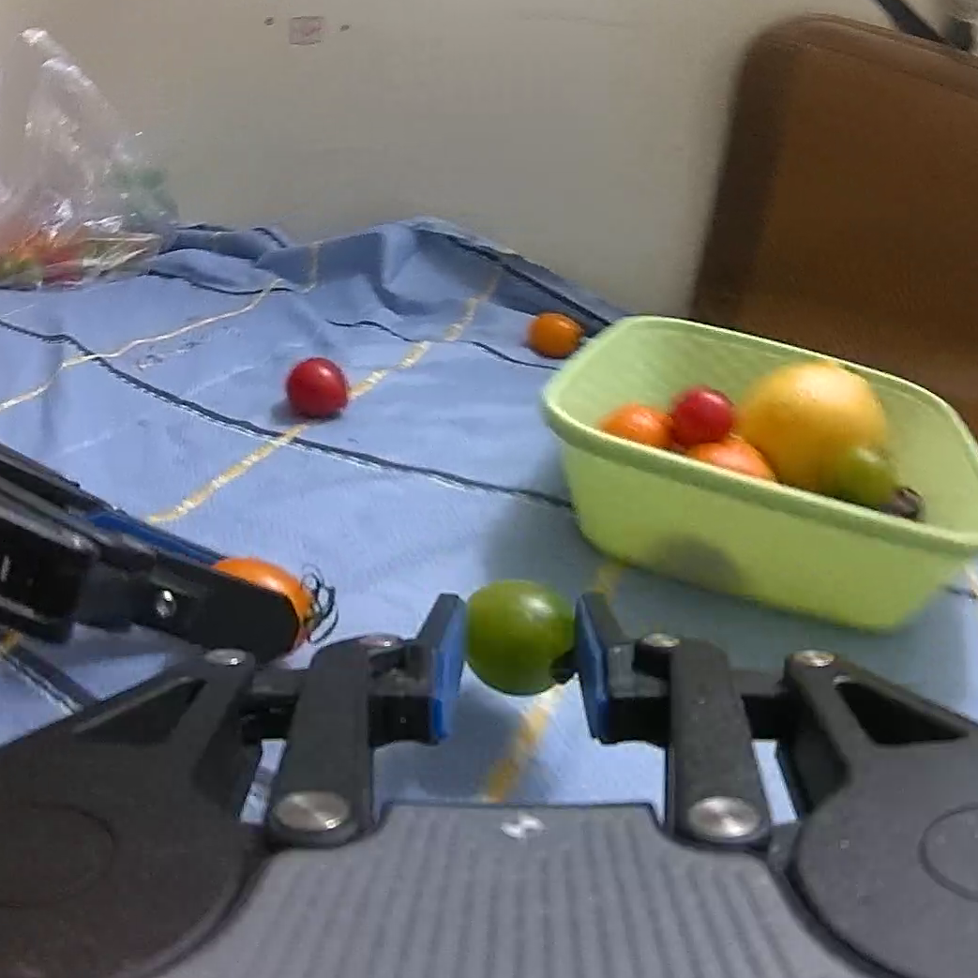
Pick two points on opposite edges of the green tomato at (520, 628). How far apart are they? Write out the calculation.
Actual size: about 2.5 cm
Edge pixels: (520, 580), (520, 696)
Apparent size = 696 - 580 = 116 px
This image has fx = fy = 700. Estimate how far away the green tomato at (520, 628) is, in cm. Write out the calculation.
Distance from the camera = focal length * actual size / apparent size = 700 * 2.5 / 116 = 15.1 cm
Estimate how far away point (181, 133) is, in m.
0.554
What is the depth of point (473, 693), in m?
0.186
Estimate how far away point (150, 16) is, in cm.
50.7
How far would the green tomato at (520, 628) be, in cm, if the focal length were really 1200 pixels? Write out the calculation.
Distance from the camera = focal length * actual size / apparent size = 1200 * 2.5 / 116 = 25.9 cm
